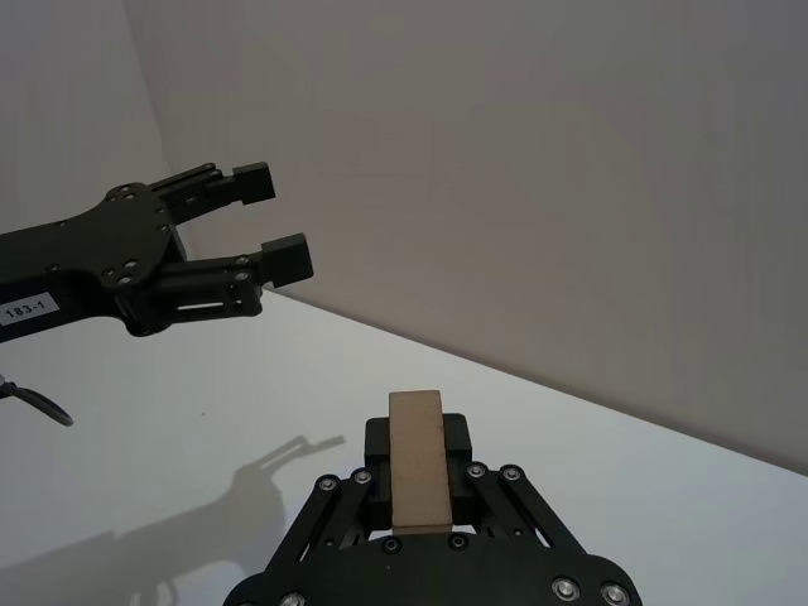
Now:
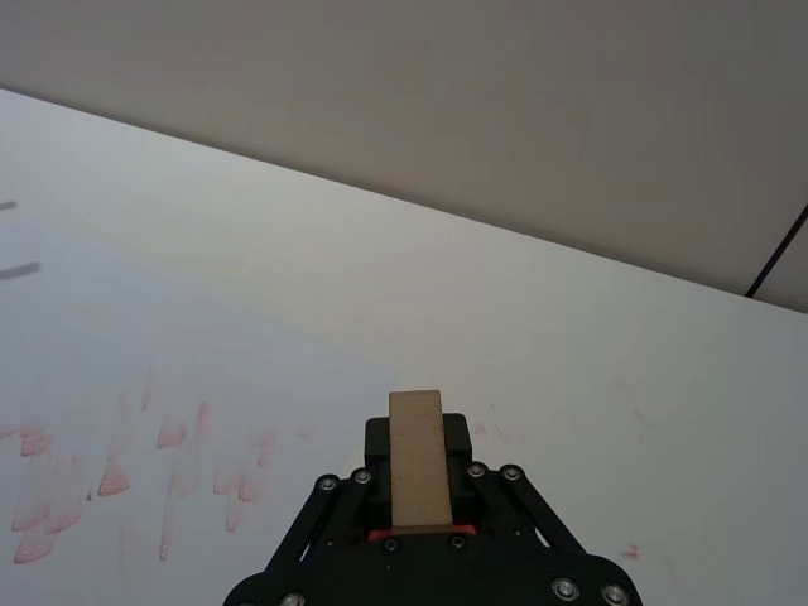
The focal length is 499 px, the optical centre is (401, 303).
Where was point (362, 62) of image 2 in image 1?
[691, 313]
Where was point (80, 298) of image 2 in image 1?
hidden
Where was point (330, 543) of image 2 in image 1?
on the gripper
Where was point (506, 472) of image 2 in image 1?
on the gripper
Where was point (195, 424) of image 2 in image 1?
out of view
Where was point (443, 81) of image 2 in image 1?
[805, 341]
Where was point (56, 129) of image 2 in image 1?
[354, 345]
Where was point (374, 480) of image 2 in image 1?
on the gripper
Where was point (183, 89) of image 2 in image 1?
[474, 316]
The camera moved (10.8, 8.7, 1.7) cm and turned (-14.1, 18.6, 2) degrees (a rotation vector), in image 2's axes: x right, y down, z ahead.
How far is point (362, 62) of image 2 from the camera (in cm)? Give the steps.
Same point in image 1: (691, 313)
Lens distortion: small
Without the rotation = (691, 313) rotated by (14.1, -18.6, -2) degrees = (505, 187)
Disparity in x = 505 - 362 = 143 px
Pixels from centre = 505 - 401 = 104 px
Depth = (focal length · move right - pixels from centre · move ahead) / disparity = (499 · 10.8 - 104 · 1.7) / 143 = (5389.2 - 176.8) / 143 = 5212.4 / 143 = 36.5 cm
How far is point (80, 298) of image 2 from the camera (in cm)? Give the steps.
Same point in image 1: hidden, so can't triangulate
Depth ≈ 29.6 cm
